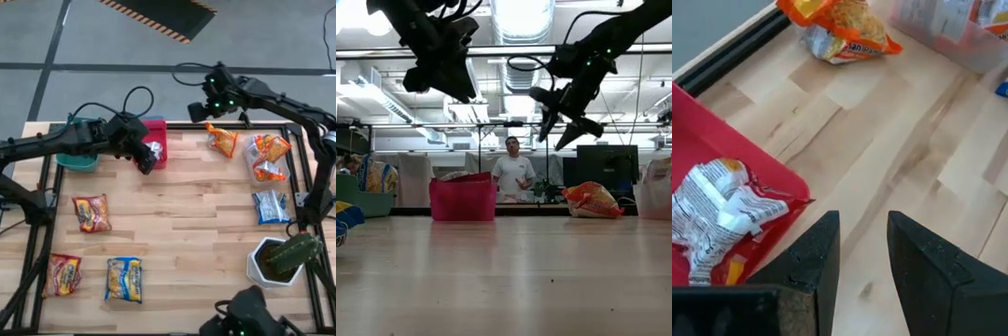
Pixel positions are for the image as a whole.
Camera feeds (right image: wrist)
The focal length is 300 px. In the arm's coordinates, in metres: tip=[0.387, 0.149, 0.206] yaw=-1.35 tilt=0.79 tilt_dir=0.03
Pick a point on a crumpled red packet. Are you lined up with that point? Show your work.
Crumpled red packet: at (718, 214)
Spot straight below the gripper: (807, 276)
Gap right in the image ≈ -0.076 m
Gap up in the image ≈ 0.036 m
Image right, in the arm's axes = (cos(yaw), sin(yaw)) = (cos(-1.35), sin(-1.35)) = (0.219, -0.976)
Image up, in the arm's axes = (-sin(yaw), cos(yaw)) = (0.976, 0.219)
Move = gap right × image right + gap up × image up = -0.076 × (0.219, -0.976) + 0.036 × (0.976, 0.219) = (0.018, 0.082) m
Target = tip + move = (0.387, 0.149) + (0.018, 0.082) = (0.405, 0.231) m
Length of the move = √(0.018² + 0.082²) = 0.084 m
Lined up (within 0.02 m)? 0.084 ≥ 0.02, so no
